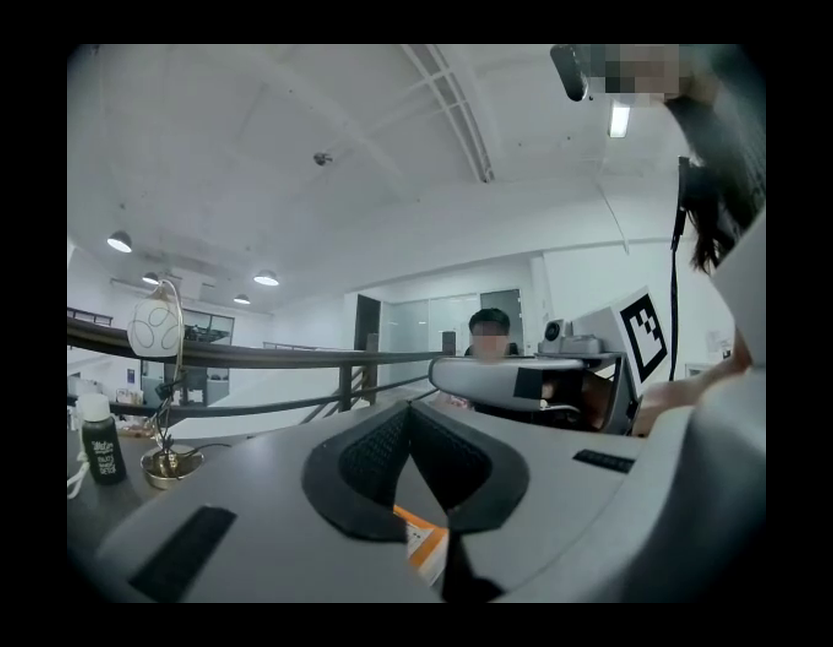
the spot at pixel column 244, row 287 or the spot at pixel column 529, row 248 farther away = spot at pixel column 244, row 287
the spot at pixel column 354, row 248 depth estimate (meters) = 3.19
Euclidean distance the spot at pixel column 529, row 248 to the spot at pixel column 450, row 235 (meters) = 1.06
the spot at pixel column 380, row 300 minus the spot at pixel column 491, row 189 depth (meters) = 2.66
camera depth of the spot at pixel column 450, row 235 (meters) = 2.39
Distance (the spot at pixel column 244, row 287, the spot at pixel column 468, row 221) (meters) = 6.03
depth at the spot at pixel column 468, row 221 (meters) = 2.29
